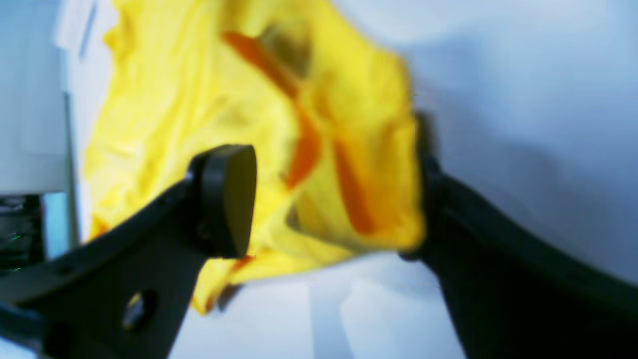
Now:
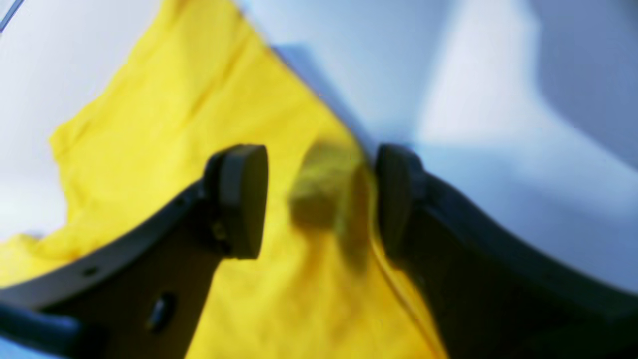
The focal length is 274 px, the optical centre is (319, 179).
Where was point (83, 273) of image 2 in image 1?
on the gripper
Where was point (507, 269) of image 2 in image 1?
on the gripper
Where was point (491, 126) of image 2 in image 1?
out of view
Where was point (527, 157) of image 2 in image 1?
out of view
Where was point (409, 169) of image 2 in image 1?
on the gripper
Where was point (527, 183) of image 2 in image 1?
out of view
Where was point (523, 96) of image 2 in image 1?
out of view
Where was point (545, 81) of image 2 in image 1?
out of view
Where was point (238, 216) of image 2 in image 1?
on the gripper
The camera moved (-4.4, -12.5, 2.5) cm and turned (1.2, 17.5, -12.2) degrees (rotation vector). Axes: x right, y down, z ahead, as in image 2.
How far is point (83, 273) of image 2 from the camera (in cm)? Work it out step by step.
Match in image 1: it moves with the camera, so can't triangulate
Depth by eye ≈ 5.3 cm
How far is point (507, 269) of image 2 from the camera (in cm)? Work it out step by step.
Match in image 1: it moves with the camera, so can't triangulate
Depth by eye ≈ 5.2 cm
